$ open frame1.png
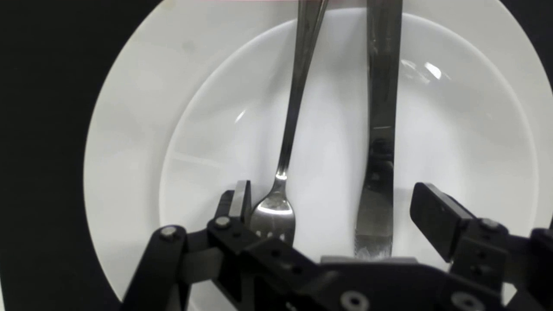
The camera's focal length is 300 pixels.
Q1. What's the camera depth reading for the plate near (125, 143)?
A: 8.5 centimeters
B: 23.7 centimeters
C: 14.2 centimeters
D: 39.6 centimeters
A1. C

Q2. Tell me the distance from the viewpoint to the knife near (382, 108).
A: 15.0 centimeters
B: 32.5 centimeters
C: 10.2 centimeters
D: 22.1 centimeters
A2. A

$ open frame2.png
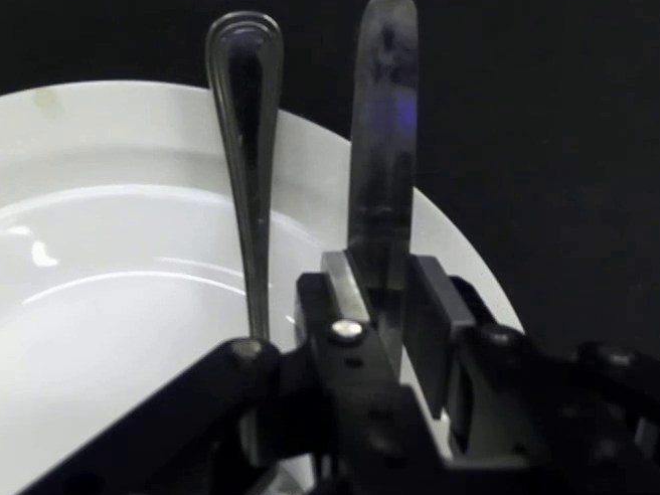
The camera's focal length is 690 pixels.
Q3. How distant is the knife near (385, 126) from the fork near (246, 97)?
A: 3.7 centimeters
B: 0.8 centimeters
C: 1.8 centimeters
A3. A

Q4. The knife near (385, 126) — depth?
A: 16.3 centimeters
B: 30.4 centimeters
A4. A

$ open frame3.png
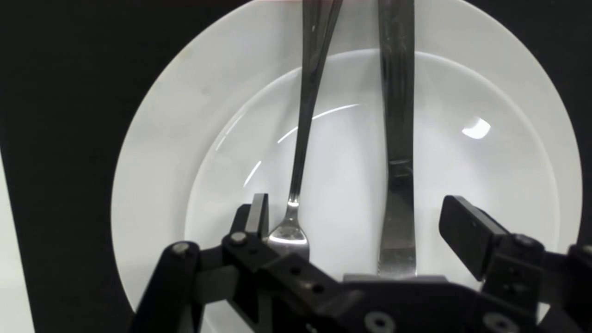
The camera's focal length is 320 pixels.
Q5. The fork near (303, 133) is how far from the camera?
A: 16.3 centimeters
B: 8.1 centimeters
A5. A

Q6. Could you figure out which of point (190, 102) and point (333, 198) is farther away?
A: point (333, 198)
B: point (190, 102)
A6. A

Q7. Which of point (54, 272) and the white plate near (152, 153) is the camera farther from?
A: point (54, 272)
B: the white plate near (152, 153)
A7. A

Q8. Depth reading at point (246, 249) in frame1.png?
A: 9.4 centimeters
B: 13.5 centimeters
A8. A

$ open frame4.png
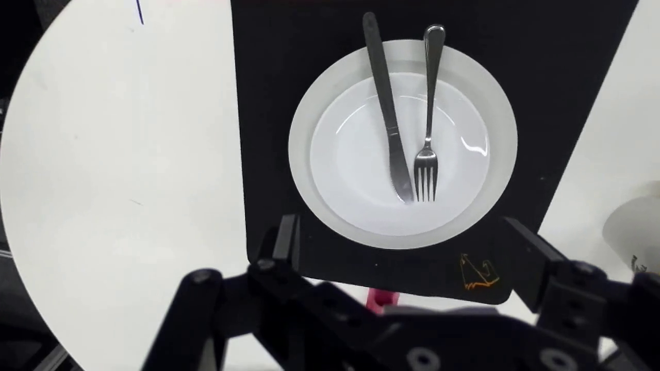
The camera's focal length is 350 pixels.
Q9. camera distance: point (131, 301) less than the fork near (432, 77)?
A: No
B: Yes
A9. A

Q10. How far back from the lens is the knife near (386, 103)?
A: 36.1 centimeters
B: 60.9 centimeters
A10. A

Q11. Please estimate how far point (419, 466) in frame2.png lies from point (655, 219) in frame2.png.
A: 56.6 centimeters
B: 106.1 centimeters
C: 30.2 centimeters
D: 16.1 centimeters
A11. D

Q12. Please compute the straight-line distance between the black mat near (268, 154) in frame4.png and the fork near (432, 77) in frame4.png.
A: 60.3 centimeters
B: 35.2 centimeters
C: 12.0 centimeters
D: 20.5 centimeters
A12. D

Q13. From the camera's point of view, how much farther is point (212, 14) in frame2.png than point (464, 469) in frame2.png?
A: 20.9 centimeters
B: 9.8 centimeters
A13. B

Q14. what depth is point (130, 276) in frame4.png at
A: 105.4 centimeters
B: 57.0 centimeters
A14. B

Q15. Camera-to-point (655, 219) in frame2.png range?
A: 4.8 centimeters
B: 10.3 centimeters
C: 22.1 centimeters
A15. C

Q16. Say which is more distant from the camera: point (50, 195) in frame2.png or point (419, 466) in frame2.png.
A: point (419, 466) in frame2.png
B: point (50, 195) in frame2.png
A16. B

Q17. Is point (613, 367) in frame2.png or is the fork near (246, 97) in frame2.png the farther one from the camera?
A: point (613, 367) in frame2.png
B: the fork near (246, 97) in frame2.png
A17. B

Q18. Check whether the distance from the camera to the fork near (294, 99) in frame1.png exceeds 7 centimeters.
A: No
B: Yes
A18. B

